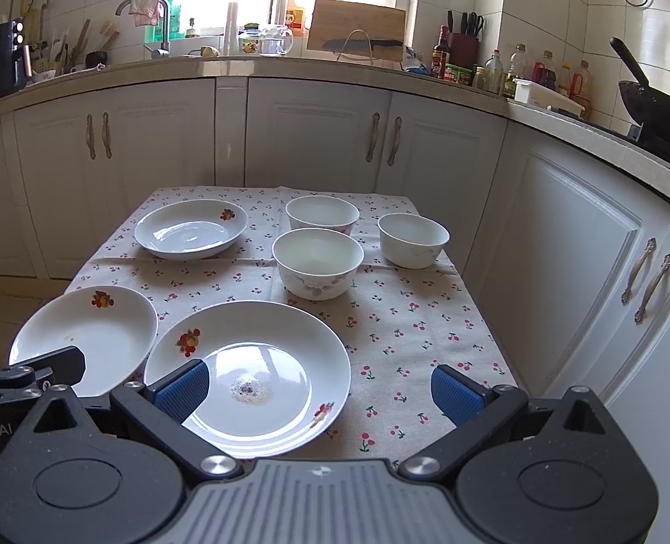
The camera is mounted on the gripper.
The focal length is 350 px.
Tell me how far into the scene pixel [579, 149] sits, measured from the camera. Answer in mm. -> It's about 603 millimeters away.
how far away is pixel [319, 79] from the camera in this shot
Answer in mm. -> Looks like 764 millimeters.
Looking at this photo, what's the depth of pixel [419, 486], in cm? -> I'd estimate 5.0 centimeters.
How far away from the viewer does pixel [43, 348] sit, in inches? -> 10.8 inches.
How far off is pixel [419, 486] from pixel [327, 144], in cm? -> Approximately 93.9 centimeters.
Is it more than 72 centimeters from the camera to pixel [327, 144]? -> yes
